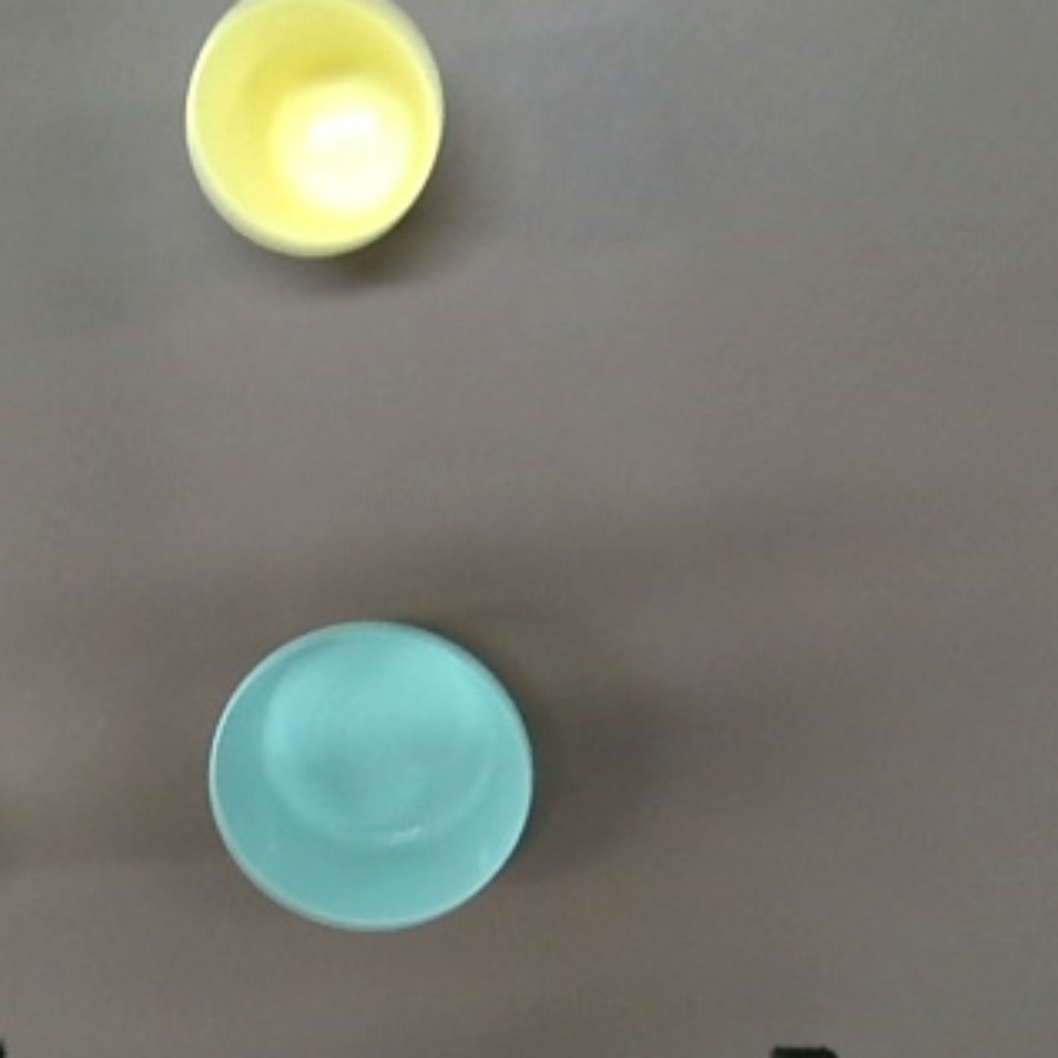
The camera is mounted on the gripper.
depth reading for the mint-green bowl at pixel [374, 750]: 0.523 m
the mint-green bowl at pixel [374, 750]_width: 0.123 m
